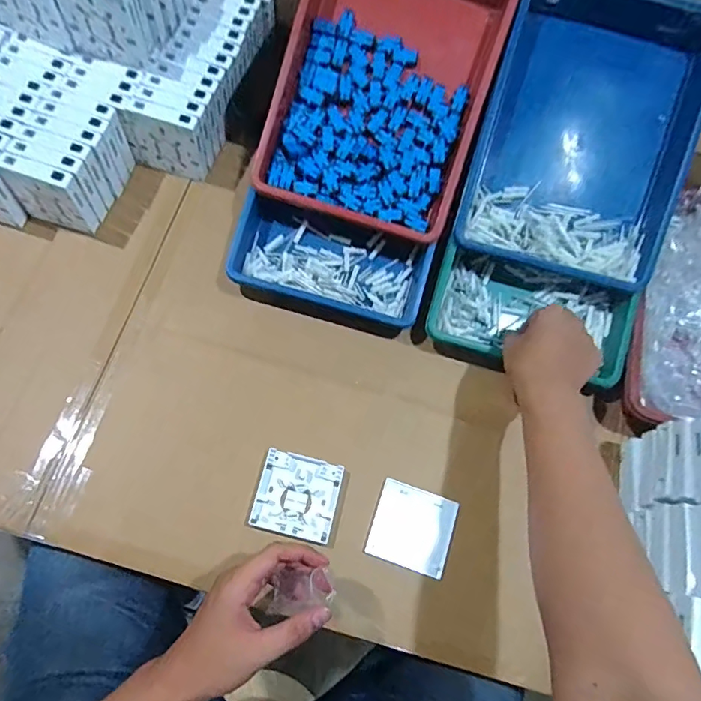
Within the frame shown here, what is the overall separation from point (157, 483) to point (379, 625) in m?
0.295

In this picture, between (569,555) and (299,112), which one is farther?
(299,112)

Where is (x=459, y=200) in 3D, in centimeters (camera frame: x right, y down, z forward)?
(12.6, -17.1, 60.2)

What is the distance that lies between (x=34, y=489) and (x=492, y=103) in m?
0.677

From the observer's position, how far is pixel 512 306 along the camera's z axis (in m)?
0.624

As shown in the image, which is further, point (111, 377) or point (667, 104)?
point (667, 104)

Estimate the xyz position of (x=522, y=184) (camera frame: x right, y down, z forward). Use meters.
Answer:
(0.205, -0.196, 0.627)

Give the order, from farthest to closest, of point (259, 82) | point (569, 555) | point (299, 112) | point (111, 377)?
point (259, 82), point (299, 112), point (111, 377), point (569, 555)

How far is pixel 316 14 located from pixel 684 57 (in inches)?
16.76

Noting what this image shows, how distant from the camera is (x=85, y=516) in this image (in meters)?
0.482

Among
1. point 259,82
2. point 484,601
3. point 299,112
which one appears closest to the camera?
point 484,601

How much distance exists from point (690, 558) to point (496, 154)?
48.2 centimetres

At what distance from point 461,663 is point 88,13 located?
2.698ft

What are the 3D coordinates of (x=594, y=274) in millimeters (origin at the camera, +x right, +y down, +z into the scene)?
(289, -84, 608)

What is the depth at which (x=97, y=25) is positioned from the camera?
0.583 metres

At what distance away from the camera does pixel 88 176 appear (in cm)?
57.5

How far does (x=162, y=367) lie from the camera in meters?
0.565

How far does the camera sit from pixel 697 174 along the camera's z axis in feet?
2.209

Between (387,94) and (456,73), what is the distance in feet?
0.275

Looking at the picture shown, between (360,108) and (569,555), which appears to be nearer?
(569,555)

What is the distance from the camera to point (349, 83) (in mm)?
622

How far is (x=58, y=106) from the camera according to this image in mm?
583

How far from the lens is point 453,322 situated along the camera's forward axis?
1.970 feet
